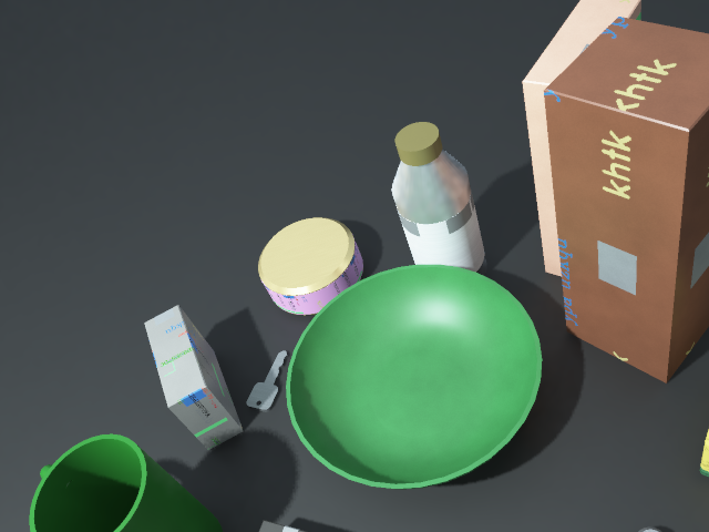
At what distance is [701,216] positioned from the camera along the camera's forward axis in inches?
14.49

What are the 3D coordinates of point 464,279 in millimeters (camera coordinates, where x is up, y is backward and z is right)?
(-10, -516, 81)

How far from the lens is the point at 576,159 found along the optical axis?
1.214 ft

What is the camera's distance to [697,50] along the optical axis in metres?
0.338

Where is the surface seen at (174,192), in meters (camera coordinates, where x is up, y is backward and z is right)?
(0.079, -0.747, -0.192)

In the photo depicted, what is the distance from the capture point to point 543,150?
448 millimetres

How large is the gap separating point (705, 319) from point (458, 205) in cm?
17.8

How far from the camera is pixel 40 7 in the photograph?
1.203 metres

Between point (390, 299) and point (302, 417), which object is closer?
point (302, 417)

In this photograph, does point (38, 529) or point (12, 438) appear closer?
point (38, 529)

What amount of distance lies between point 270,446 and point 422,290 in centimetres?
16.1

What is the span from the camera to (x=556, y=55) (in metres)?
0.421

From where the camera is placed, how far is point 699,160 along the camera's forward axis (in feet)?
1.085

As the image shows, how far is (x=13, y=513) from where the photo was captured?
0.536 meters

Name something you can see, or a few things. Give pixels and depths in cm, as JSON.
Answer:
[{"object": "can", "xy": [309, 264], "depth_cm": 57.2}, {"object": "key", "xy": [267, 388], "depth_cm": 54.2}, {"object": "box", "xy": [648, 184], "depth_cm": 34.6}]

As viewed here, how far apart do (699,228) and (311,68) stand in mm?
556

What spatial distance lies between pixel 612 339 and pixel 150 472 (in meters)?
0.305
